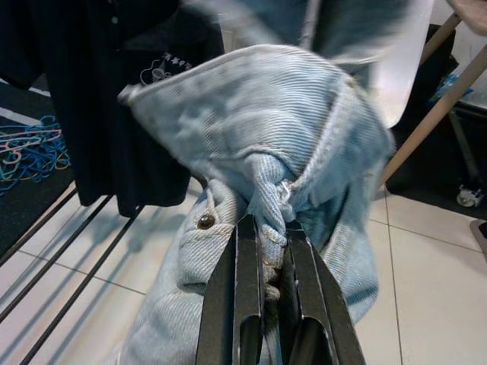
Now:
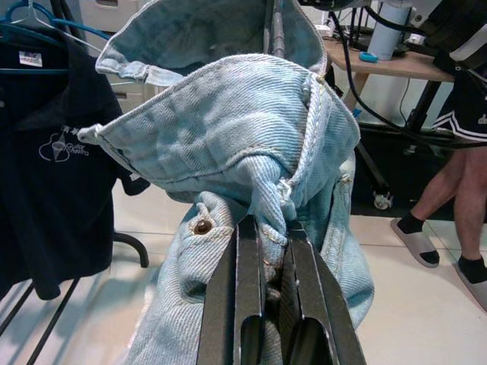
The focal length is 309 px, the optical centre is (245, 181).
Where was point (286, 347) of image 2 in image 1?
on the gripper
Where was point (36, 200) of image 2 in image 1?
[130, 120]
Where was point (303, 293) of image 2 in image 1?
on the gripper
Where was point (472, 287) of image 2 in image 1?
out of view
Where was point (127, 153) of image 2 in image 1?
moved
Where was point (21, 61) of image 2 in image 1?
out of view
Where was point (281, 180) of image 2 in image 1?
moved
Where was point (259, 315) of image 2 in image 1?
on the gripper
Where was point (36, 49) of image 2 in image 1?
out of view
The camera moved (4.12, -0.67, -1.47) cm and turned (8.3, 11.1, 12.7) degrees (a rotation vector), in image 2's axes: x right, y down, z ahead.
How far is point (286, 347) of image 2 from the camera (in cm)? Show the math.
In image 1: it moves with the camera, so can't triangulate
Estimated depth ≈ 7.5 cm
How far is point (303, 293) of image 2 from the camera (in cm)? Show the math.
In image 1: it moves with the camera, so can't triangulate
Estimated depth ≈ 7.1 cm
